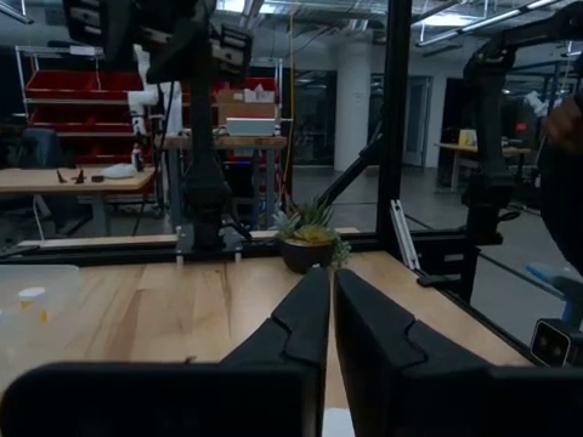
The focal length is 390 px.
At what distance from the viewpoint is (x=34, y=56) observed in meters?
4.285

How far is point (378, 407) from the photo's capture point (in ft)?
0.222

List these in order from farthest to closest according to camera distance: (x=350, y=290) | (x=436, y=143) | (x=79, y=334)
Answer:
(x=436, y=143), (x=79, y=334), (x=350, y=290)

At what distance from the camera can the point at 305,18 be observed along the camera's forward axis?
5.085 metres

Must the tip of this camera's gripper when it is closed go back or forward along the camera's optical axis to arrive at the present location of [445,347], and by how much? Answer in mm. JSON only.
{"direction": "back", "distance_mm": 46}

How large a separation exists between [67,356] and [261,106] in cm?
231.1

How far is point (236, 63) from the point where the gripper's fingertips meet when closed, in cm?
36.3

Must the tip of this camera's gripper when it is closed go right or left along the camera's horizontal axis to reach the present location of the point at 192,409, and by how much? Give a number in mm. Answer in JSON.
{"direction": "left", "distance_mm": 22}

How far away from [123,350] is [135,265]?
11.55 inches

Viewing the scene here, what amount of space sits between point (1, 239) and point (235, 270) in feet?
11.105

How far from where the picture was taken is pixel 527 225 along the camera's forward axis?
4439 millimetres

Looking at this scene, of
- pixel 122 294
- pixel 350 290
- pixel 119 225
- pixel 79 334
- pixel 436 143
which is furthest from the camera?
pixel 436 143

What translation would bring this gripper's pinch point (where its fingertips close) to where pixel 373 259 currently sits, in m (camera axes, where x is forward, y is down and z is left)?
(0.679, 0.062, -0.152)

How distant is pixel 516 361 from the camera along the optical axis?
1.486 feet

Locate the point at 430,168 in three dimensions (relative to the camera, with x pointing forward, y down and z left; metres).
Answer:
(5.331, -0.687, -1.902)

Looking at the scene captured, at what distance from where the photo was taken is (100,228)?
2468 mm

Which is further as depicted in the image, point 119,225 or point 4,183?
point 119,225

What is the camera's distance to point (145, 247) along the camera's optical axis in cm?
79.0

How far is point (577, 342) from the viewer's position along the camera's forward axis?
42.7 centimetres

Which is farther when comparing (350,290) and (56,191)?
(56,191)

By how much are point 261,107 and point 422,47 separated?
11.475 feet

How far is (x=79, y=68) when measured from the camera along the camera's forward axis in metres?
4.401

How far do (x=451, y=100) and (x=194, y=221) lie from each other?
5.258m

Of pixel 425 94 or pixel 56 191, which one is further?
pixel 425 94

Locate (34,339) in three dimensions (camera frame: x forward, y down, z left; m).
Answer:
(0.422, 0.130, 0.275)

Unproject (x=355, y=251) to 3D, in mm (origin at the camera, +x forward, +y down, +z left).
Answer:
(828, 71, -135)

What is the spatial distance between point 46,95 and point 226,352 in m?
4.675
